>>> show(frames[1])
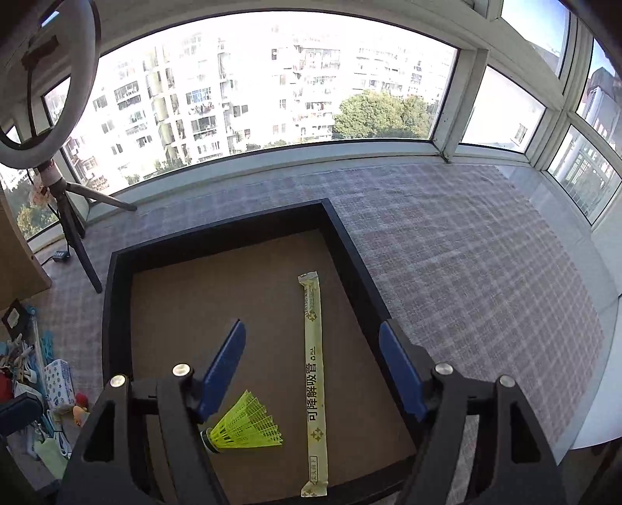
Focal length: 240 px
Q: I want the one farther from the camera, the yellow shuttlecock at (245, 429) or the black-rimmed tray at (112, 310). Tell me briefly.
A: The black-rimmed tray is farther.
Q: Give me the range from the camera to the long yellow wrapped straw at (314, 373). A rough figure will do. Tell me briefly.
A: Its depth is about 23 cm.
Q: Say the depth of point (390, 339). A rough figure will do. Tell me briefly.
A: 10 cm.
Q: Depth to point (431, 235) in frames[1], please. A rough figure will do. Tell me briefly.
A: Close to 36 cm.
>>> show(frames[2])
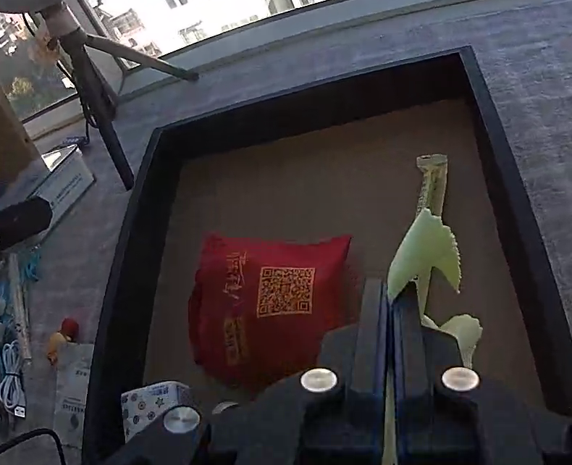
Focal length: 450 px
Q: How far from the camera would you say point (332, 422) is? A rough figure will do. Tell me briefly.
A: Roughly 8 cm.
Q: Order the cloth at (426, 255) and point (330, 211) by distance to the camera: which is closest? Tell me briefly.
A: It looks like the cloth at (426, 255) is nearer.
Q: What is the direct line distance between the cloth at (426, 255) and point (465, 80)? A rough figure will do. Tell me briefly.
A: Just about 27 cm.
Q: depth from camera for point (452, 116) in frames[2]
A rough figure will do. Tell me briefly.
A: Maybe 36 cm.
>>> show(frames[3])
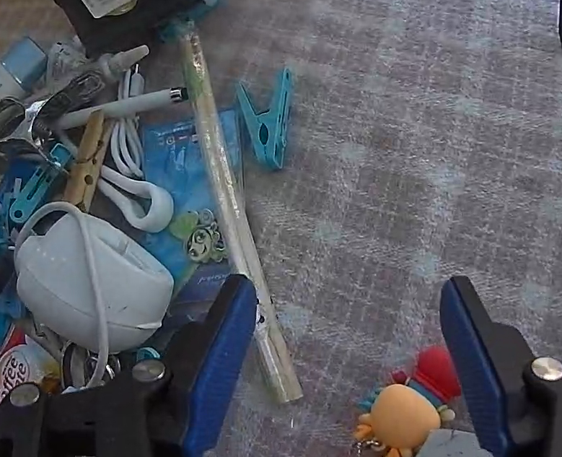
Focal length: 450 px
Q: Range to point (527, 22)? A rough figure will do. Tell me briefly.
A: Looks like 19 cm.
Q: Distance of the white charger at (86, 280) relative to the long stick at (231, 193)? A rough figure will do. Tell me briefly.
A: I'd say 8 cm.
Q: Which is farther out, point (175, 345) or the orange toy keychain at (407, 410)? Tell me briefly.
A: The orange toy keychain at (407, 410), it's more distant.
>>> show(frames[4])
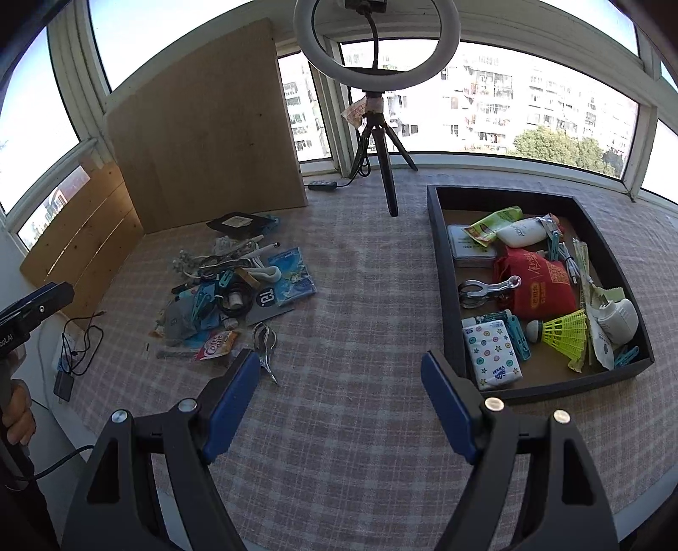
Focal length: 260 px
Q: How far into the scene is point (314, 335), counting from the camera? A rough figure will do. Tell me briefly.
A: 32 cm, roughly.
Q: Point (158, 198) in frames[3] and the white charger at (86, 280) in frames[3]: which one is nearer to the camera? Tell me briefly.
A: The white charger at (86, 280) in frames[3] is nearer the lens.
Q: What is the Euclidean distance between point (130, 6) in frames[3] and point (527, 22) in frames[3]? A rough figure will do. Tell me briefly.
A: Looks like 24 cm.
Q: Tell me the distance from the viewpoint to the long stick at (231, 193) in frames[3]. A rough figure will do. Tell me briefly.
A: It's roughly 20 cm from the lens.
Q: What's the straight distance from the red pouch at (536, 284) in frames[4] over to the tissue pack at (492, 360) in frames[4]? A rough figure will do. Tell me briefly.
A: About 12 cm.
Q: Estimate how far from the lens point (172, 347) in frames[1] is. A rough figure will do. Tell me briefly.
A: Roughly 24 cm from the viewpoint.
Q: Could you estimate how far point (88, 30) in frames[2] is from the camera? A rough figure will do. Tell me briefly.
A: 54 cm from the camera.
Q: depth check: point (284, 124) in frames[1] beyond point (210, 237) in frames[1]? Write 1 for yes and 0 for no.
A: 1
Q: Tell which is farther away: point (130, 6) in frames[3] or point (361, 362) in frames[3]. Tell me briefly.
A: I think point (130, 6) in frames[3].
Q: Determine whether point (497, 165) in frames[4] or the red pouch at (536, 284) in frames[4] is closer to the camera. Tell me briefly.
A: The red pouch at (536, 284) in frames[4] is closest.
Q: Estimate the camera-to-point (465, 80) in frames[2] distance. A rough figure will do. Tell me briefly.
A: That's 33 cm.
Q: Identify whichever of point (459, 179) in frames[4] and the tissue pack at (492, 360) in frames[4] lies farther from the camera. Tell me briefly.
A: Point (459, 179) in frames[4] is further away.
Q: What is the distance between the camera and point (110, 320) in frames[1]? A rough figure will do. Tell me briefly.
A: The depth is 20 cm.
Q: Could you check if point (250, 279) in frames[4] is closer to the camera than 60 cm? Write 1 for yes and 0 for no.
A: 1
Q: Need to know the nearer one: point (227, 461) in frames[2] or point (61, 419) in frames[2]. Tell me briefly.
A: Point (227, 461) in frames[2], I think.
